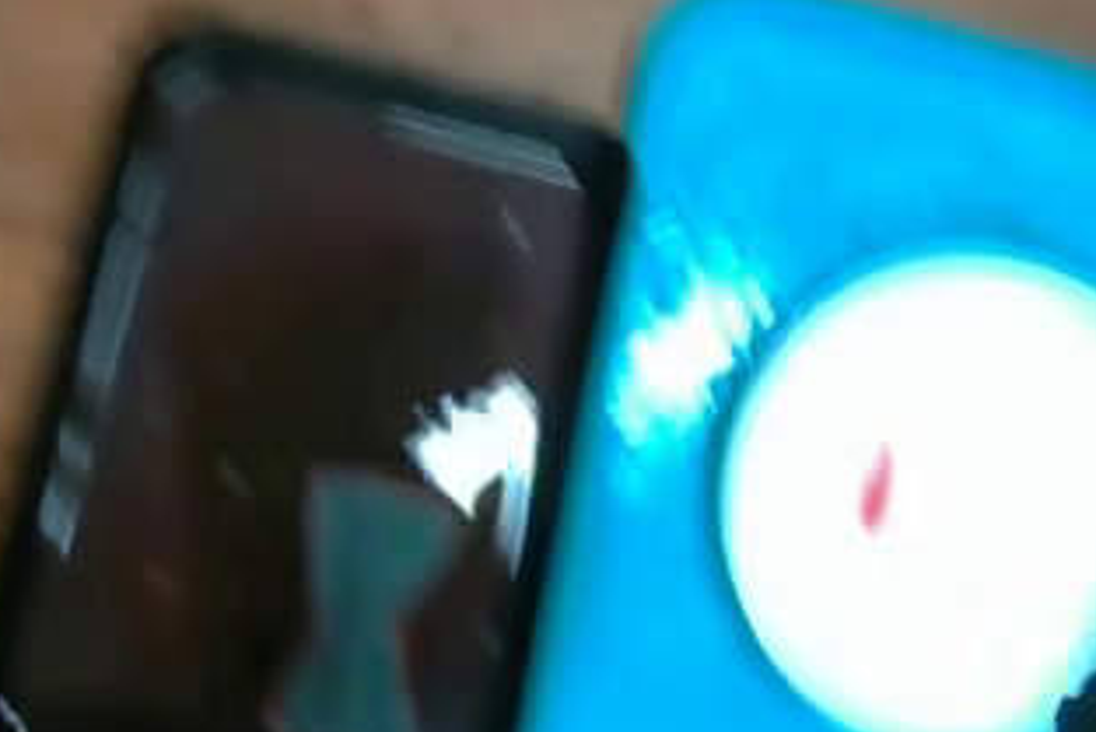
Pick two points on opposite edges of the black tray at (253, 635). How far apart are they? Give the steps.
Actual size ≈ 19.0 cm
Edge pixels: (47, 397), (555, 500)
Size in the image = √((555 − 47)² + (500 − 397)²) = 518 px
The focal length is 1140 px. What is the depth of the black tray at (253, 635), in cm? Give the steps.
Depth = focal length × actual size / size in the image = 1140 × 19.0 / 518 = 41.8 cm
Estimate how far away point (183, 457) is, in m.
0.42
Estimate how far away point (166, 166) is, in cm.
42.7
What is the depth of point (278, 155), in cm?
43.4
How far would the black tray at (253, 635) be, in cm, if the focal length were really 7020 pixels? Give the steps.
Depth = focal length × actual size / size in the image = 7020 × 19.0 / 518 = 257.5 cm
